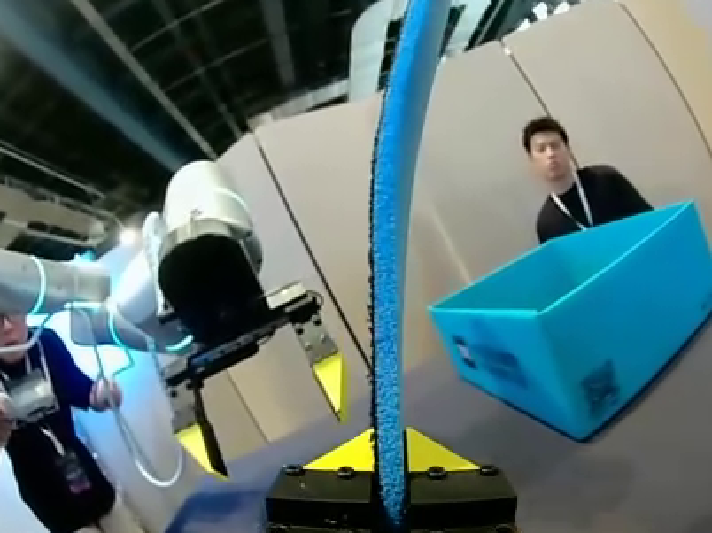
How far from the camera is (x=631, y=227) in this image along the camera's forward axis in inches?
17.33

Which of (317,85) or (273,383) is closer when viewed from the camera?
(273,383)

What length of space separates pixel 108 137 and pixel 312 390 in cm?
503.6

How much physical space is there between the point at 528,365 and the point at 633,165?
1826 millimetres

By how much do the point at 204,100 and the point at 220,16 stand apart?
1576mm

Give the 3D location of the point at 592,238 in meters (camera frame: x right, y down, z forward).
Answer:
(0.396, -0.055, 0.538)

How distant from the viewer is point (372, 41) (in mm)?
5023

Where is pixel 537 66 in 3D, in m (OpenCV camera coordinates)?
(0.933, -1.099, 1.620)

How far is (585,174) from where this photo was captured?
1312 millimetres

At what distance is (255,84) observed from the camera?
5.211m

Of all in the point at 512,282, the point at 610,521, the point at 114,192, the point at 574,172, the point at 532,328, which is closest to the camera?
the point at 610,521

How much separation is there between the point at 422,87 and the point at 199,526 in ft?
2.290

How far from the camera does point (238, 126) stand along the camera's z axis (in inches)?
226.49

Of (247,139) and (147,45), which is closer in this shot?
(247,139)

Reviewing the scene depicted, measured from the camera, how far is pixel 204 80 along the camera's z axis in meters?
4.652

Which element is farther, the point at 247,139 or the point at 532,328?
the point at 247,139

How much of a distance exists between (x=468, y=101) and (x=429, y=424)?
67.78 inches

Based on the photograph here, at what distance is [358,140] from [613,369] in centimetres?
169.8

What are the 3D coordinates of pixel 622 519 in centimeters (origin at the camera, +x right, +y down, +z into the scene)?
(18.3, 17.6, 16.4)

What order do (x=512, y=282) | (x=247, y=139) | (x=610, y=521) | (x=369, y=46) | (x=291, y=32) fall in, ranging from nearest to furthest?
(x=610, y=521), (x=512, y=282), (x=247, y=139), (x=291, y=32), (x=369, y=46)

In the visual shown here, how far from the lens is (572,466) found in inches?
10.03

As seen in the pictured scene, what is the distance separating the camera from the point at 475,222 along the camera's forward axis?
179.1cm

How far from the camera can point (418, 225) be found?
181.6 centimetres
